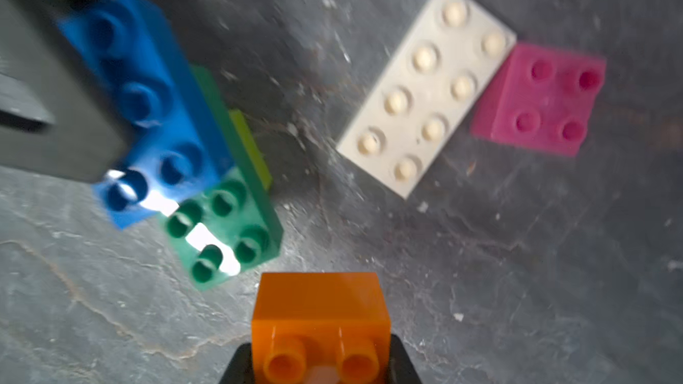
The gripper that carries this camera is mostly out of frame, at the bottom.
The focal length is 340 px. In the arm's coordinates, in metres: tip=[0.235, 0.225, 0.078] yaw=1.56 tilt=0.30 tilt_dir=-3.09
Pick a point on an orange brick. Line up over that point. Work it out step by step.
Orange brick: at (321, 304)
Spot straight below the gripper: (313, 371)
Gap right in the picture: about 0.002 m
Gap up in the picture: about 0.024 m
Picture right, in the arm's axes = (cos(yaw), sin(yaw)) = (cos(1.56), sin(1.56)) = (0.011, 1.000)
Picture up, in the arm's axes = (-sin(yaw), cos(yaw)) = (-1.000, 0.011)
Move = gap right * picture right + gap up * picture up = 0.002 * (0.011, 1.000) + 0.024 * (-1.000, 0.011) = (-0.024, 0.002) m
Target = tip + move = (0.235, 0.225) + (-0.024, 0.002) = (0.211, 0.227) m
Length of the move = sqrt((-0.024)^2 + 0.002^2) = 0.024 m
Lined up before moving (within 0.02 m)? 0.024 >= 0.02, so no
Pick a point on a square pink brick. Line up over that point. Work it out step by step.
Square pink brick: at (541, 99)
Spot straight below the gripper: (313, 371)
Gap right in the picture: about 0.079 m
Gap up in the picture: about 0.071 m
Picture right, in the arm's axes = (cos(yaw), sin(yaw)) = (cos(1.56), sin(1.56)) = (0.011, 1.000)
Picture up, in the arm's axes = (-sin(yaw), cos(yaw)) = (-1.000, 0.011)
Move = gap right * picture right + gap up * picture up = 0.079 * (0.011, 1.000) + 0.071 * (-1.000, 0.011) = (-0.070, 0.080) m
Target = tip + move = (0.235, 0.225) + (-0.070, 0.080) = (0.165, 0.305) m
Length of the move = sqrt((-0.070)^2 + 0.080^2) = 0.106 m
Lined up before moving (within 0.02 m)? 0.106 >= 0.02, so no
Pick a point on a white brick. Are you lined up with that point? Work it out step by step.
White brick: at (425, 90)
Spot straight below the gripper: (313, 371)
Gap right in the picture: about 0.038 m
Gap up in the picture: about 0.073 m
Picture right, in the arm's axes = (cos(yaw), sin(yaw)) = (cos(1.56), sin(1.56)) = (0.011, 1.000)
Picture up, in the arm's axes = (-sin(yaw), cos(yaw)) = (-1.000, 0.011)
Move = gap right * picture right + gap up * picture up = 0.038 * (0.011, 1.000) + 0.073 * (-1.000, 0.011) = (-0.073, 0.039) m
Target = tip + move = (0.235, 0.225) + (-0.073, 0.039) = (0.162, 0.264) m
Length of the move = sqrt((-0.073)^2 + 0.039^2) = 0.083 m
Lined up (within 0.02 m)? 0.083 >= 0.02, so no
